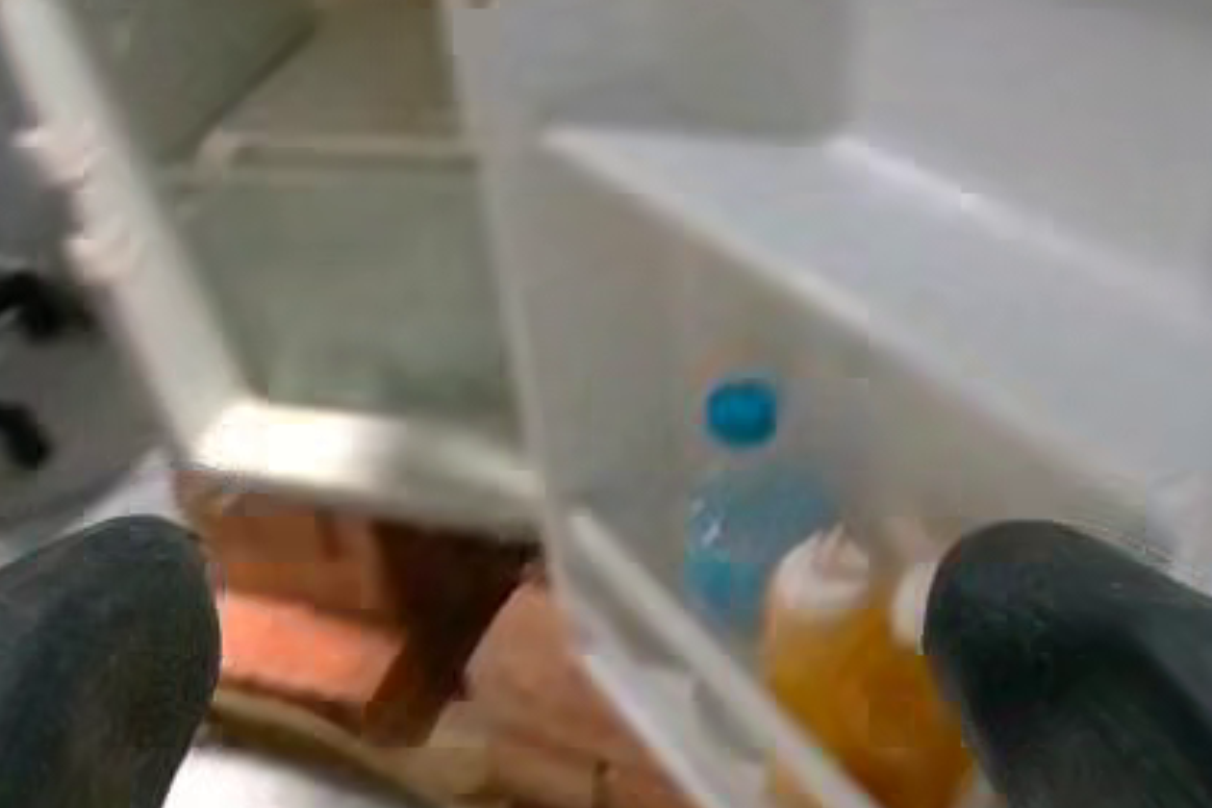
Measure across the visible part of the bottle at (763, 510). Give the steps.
True span ≈ 6.3 cm
Opposite edges: (690, 499), (830, 521)
Span in the image = √((830 - 690)² + (521 - 499)²) = 142 px
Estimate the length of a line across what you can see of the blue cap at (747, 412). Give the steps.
True span ≈ 3.0 cm
Opposite edges: (705, 412), (777, 412)
Span in the image = 777 - 705 = 72 px
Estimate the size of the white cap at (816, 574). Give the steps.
True span ≈ 4.0 cm
Opposite edges: (774, 574), (870, 574)
Span in the image = 870 - 774 = 96 px
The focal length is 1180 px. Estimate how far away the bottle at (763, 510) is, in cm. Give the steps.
Depth = focal length × true span / span in the image = 1180 × 6.3 / 142 = 52.4 cm
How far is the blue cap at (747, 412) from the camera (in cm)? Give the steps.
Depth = focal length × true span / span in the image = 1180 × 3.0 / 72 = 49.2 cm
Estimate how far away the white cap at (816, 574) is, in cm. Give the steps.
Depth = focal length × true span / span in the image = 1180 × 4.0 / 96 = 49.2 cm
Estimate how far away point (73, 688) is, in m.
0.071
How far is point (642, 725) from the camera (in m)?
0.647
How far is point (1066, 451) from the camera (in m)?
0.289
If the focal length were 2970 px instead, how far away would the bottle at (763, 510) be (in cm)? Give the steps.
Depth = focal length × true span / span in the image = 2970 × 6.3 / 142 = 131.8 cm
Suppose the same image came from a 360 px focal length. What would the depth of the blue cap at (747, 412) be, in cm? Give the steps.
Depth = focal length × true span / span in the image = 360 × 3.0 / 72 = 15.0 cm
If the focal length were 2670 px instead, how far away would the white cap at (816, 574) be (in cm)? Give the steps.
Depth = focal length × true span / span in the image = 2670 × 4.0 / 96 = 111.2 cm
